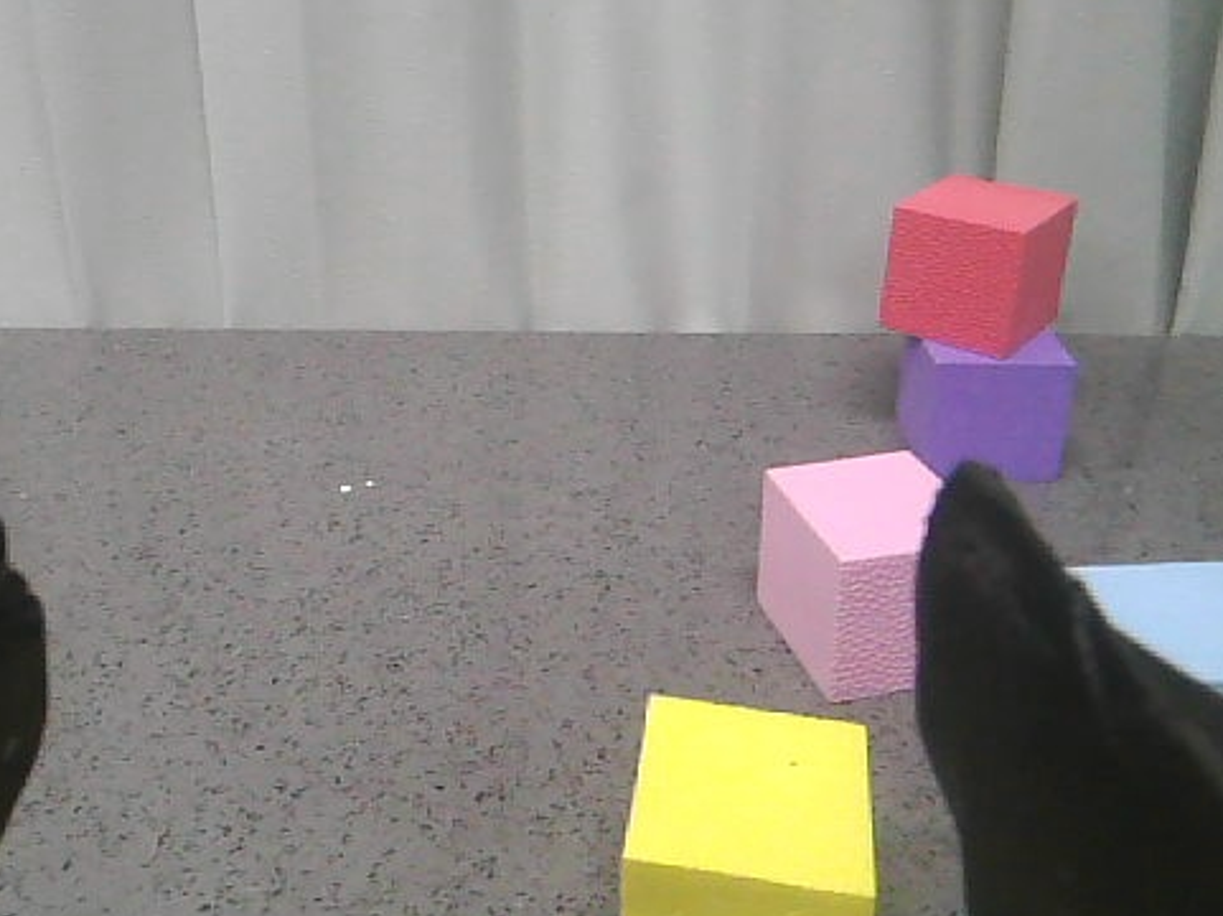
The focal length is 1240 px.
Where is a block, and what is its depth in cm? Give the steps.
Pixel: (748, 856)
Opposite edges: (623, 851), (872, 860)
Size in the image = sqrt((872 - 623)^2 + (860 - 851)^2) = 249 px
True size ≈ 5.9 cm
Depth = focal length * true size / size in the image = 1240 * 5.9 / 249 = 29.4 cm
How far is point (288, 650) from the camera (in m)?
0.473
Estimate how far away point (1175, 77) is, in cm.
66.0
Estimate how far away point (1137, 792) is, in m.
0.074
